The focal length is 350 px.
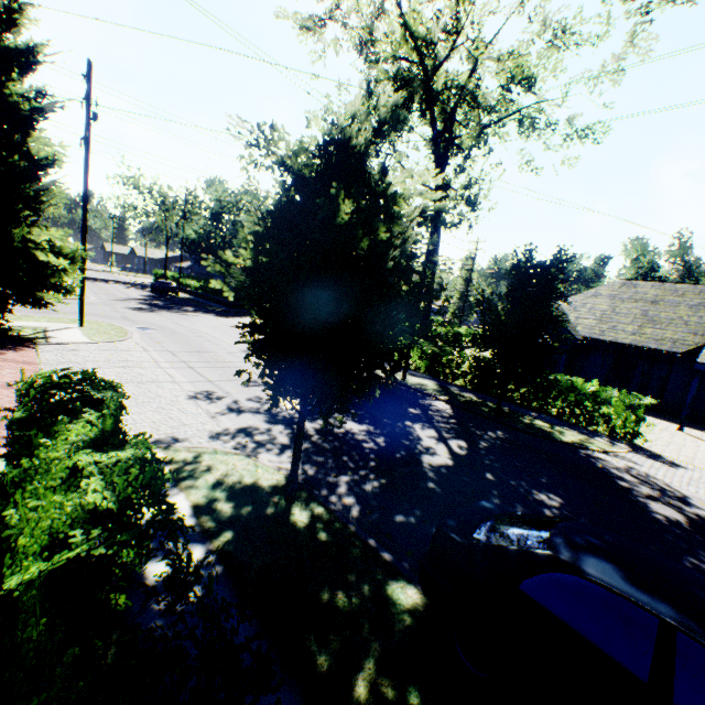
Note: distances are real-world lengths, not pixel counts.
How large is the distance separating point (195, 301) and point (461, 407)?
3452cm

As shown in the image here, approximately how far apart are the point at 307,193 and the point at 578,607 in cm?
543

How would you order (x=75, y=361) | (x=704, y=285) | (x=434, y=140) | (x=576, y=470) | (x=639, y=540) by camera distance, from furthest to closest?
(x=704, y=285) > (x=434, y=140) > (x=75, y=361) > (x=576, y=470) > (x=639, y=540)

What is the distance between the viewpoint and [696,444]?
569 inches

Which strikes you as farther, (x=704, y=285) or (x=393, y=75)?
(x=704, y=285)

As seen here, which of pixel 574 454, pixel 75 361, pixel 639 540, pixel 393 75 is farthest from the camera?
pixel 393 75

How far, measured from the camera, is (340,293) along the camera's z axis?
4.38m

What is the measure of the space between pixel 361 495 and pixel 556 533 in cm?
377

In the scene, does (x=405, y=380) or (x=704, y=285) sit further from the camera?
(x=704, y=285)

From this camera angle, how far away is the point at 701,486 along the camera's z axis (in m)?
9.96

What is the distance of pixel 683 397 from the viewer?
19219 millimetres

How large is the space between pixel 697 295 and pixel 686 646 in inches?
1076

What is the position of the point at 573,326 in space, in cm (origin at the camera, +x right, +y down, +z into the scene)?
(1450, -170, 2314)

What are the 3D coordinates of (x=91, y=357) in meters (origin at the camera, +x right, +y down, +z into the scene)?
(-9.37, 0.18, 12.68)

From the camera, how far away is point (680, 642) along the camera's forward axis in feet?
9.03

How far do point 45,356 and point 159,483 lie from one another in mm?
12395

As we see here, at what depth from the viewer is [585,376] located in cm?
2258

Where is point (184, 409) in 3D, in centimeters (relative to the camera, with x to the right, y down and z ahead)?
(-452, 153, 949)

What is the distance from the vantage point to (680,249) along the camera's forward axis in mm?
68500

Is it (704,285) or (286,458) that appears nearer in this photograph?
(286,458)

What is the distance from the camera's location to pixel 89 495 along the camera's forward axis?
2912 millimetres

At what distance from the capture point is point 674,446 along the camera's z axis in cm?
1362

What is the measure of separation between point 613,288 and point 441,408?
65.2 ft
